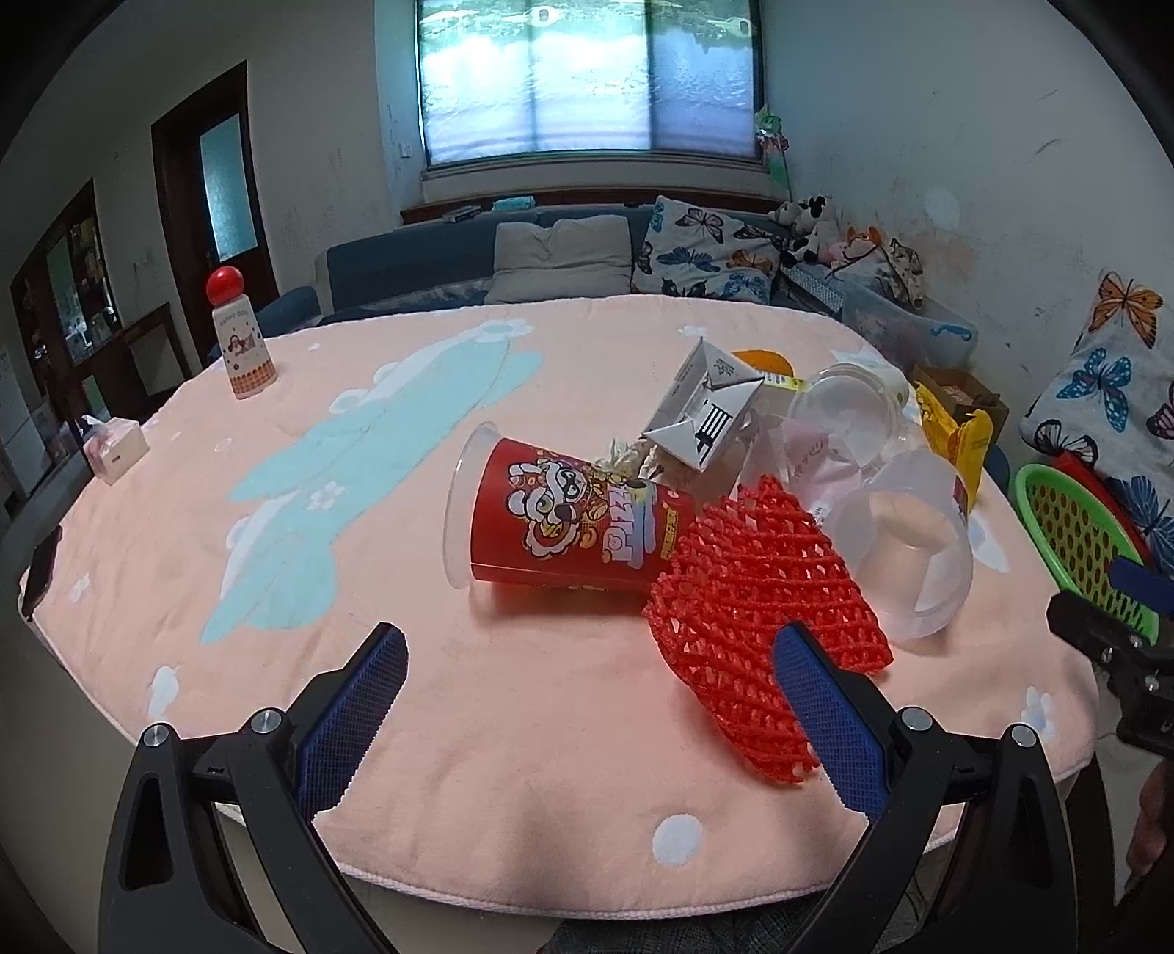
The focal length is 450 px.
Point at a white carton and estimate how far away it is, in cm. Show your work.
Position in the image: (703, 409)
Opposite edges: (670, 386), (738, 427)
Size in the image = sqrt((738 - 670)^2 + (427 - 386)^2) = 79 px
Physical size ≈ 4.2 cm
Distance = focal length * physical size / size in the image = 450 * 4.2 / 79 = 23.9 cm
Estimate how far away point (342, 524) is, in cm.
29.9
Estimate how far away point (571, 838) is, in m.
0.149
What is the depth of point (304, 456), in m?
0.371
